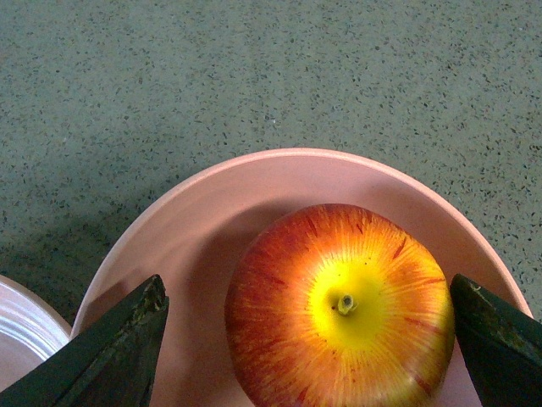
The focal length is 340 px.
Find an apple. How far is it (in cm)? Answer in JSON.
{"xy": [340, 311], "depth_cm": 8.8}
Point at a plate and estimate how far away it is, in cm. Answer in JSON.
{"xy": [35, 332], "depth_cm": 11.9}
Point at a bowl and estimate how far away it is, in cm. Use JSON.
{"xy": [190, 237], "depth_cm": 12.7}
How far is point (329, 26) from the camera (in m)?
0.220
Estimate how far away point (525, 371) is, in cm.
7.1
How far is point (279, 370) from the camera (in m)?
0.082
